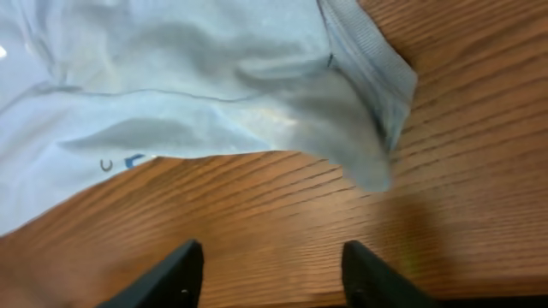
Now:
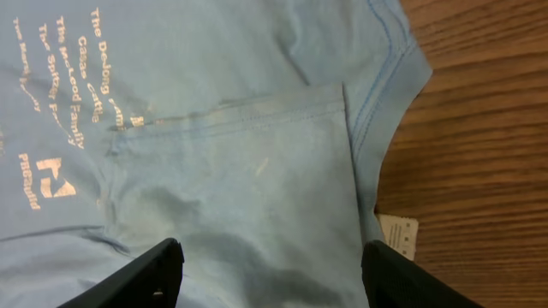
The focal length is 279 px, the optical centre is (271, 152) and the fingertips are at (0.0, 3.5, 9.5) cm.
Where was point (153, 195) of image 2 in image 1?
[75, 8]
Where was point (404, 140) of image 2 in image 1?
out of view
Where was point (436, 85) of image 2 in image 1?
out of view
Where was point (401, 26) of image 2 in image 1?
out of view
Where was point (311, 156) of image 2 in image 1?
out of view
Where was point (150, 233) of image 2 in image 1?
[91, 60]
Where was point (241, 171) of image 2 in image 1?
out of view
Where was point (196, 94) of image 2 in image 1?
out of view
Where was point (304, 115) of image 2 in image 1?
out of view
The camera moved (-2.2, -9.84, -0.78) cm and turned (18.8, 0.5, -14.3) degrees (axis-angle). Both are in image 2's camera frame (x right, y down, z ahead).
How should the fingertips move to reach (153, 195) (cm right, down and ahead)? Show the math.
In image 1: (75, 8)
Lens distortion: small
Without the rotation = (75, 8) rotated by (-18.8, -0.5, 14.3) degrees = (122, 72)
Disparity in y = 72 − 195 = -123 px
Pixels from centre = 72 − 152 = -80 px
Depth = (focal length × move down − pixels from centre × move ahead) ÷ disparity = (279 × (-9.84) − (-80) × (-0.78)) ÷ (-123) = (-2745.36 − 62.4) ÷ (-123) = -2807.76 ÷ (-123) = 22.8 cm
Right of the camera = (x − centre x) × depth ÷ focal length = (153 − 271) × 22.8 ÷ 279 = -9.6 cm
Down from the camera = (y − centre y) × depth ÷ focal length = (195 − 152) × 22.8 ÷ 279 = 3.5 cm
Offset = (right, down, depth) − fingertips = (-9.6, 3.5, 22.8) − (0.0, 3.5, 9.5) = (-9.6, 0.0, 13.3) cm
If I closed now, would that point be between the fingertips? no
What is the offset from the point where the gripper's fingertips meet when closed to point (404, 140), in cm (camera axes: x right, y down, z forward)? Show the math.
In image 1: out of view, so can't triangulate
Estimated depth ≈ 16.1 cm
Right of the camera = (x − centre x) × depth ÷ focal length = (404 − 271) × 16.1 ÷ 279 = 7.7 cm
Down from the camera = (y − centre y) × depth ÷ focal length = (140 − 152) × 16.1 ÷ 279 = -0.7 cm
Offset = (right, down, depth) − fingertips = (7.7, -0.7, 16.1) − (0.0, 3.5, 9.5) = (7.7, -4.2, 6.6) cm
If I closed now, would that point be between the fingertips? no
